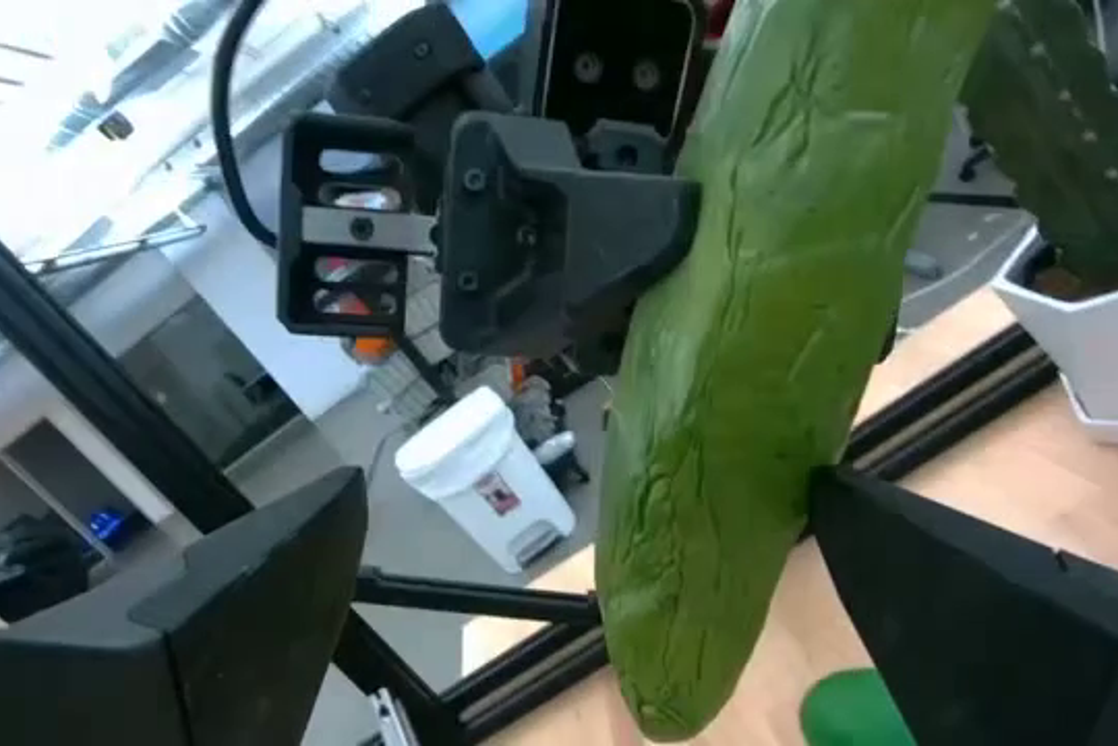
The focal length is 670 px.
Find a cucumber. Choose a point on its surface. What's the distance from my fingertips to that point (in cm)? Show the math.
Where the fingertips would meet: pixel (589, 491), depth ≈ 10.9 cm
Cucumber: pixel (814, 146), depth ≈ 9.6 cm
Ahead = object depth − fingertip depth = 9.6 − 10.9 = -1.3 cm
Right of the fingertips ≈ 3.1 cm
Down from the fingertips ≈ -5.2 cm
Distance = √(ahead² + right² + down²) = √((-1.3)² + 3.1² + (-5.2)²) = 6.2 cm
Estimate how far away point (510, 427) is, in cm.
239.1
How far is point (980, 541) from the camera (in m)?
0.076
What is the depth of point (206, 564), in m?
0.071
